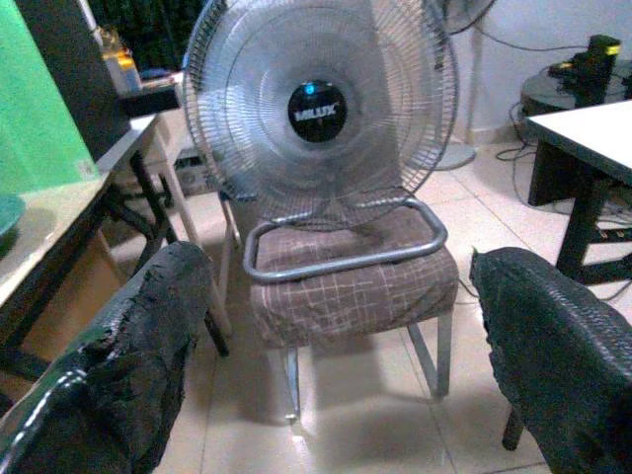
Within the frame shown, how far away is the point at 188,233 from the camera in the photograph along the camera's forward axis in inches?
41.54

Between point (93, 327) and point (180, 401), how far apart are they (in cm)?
2.6

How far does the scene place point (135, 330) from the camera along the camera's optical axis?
67mm

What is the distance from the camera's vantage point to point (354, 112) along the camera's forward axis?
1.999 ft

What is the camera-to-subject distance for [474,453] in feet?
2.66

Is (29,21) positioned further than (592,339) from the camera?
Yes

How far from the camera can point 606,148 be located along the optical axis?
407 mm

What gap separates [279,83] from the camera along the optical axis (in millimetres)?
610

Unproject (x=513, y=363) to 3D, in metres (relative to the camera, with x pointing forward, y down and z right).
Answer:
(0.083, 0.027, 0.041)

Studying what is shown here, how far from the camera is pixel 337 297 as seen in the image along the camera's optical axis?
703 millimetres

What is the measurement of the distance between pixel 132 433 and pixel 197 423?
102.7 cm

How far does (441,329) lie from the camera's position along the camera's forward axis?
77.6 centimetres

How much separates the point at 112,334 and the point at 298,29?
0.61 meters

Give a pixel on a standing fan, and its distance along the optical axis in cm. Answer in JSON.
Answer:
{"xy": [319, 108], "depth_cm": 60.5}

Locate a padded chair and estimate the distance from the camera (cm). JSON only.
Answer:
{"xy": [351, 276], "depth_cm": 71.2}

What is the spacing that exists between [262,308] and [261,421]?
1.242 feet

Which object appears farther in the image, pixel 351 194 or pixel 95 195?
pixel 351 194

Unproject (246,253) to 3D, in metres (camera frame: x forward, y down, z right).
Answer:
(0.810, 0.042, -0.141)
